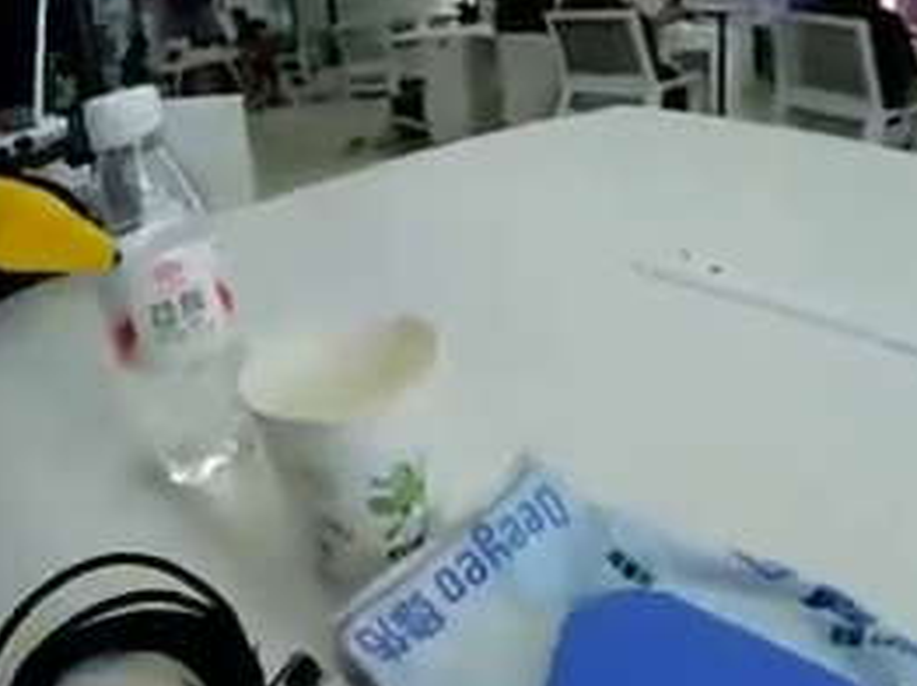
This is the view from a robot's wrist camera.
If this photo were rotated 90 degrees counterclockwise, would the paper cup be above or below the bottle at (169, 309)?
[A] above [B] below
[A] above
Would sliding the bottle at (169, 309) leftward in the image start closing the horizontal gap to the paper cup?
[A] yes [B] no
[B] no
